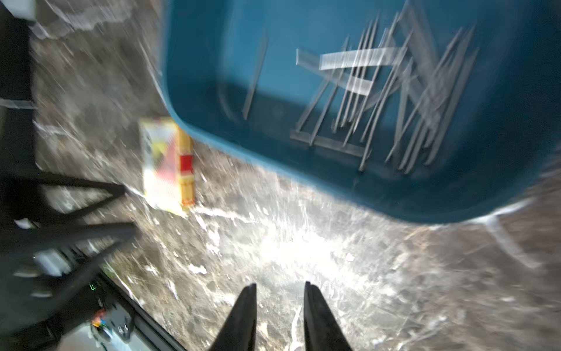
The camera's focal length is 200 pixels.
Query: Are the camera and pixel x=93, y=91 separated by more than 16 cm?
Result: Yes.
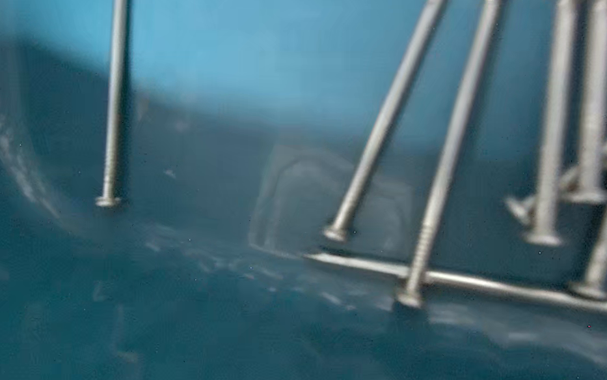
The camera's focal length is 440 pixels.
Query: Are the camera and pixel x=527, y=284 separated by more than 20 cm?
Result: No.
